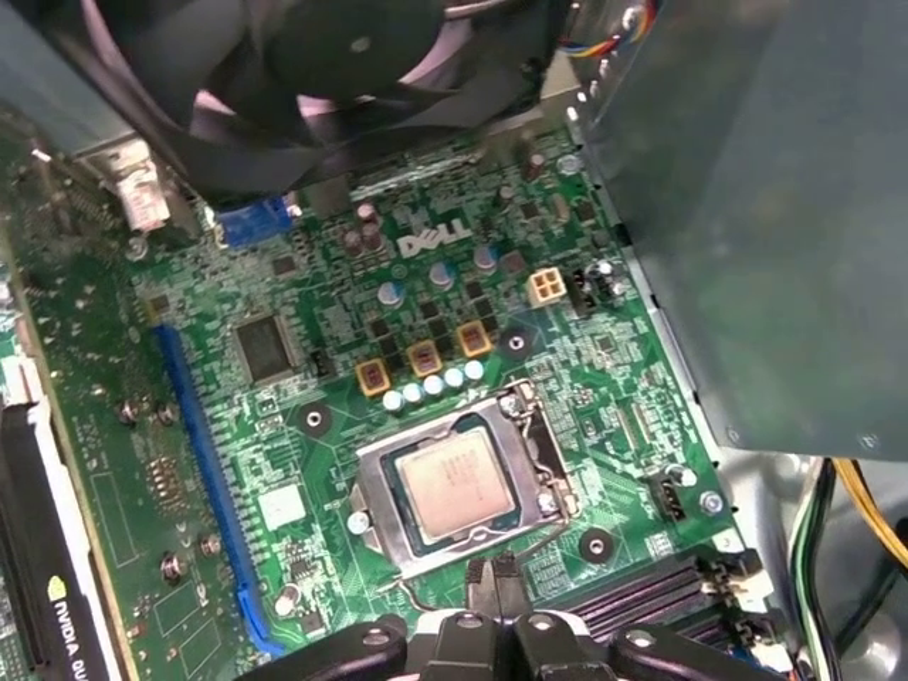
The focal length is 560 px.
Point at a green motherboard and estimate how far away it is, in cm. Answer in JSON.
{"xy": [294, 327], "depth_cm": 19.7}
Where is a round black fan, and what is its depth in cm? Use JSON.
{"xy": [260, 98], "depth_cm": 12.3}
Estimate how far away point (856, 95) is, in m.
0.107
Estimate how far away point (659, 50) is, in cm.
15.9
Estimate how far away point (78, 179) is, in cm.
16.4
